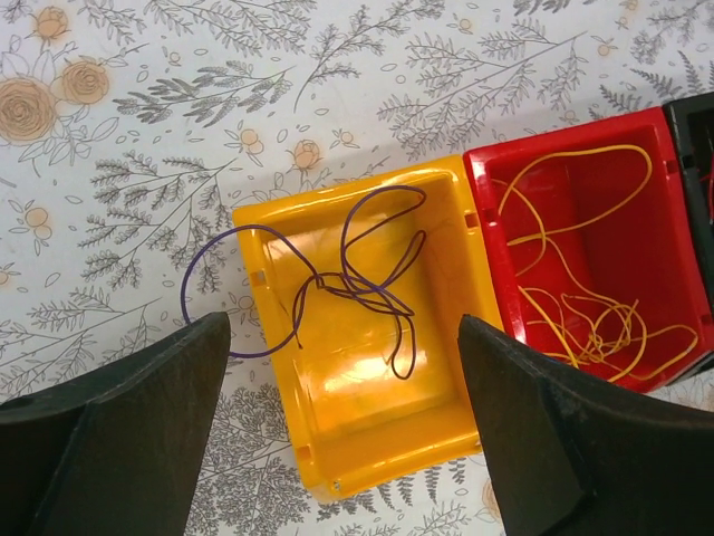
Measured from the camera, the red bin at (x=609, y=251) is 0.291 metres away.
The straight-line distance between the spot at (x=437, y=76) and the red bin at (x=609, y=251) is 0.166 metres.
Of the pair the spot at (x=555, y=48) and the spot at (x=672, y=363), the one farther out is the spot at (x=555, y=48).
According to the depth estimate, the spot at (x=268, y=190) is 0.286 metres from the camera.
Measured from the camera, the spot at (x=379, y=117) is 0.295 metres away.
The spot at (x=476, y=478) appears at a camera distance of 0.310 metres.
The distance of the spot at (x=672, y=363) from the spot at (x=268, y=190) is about 0.272 metres.
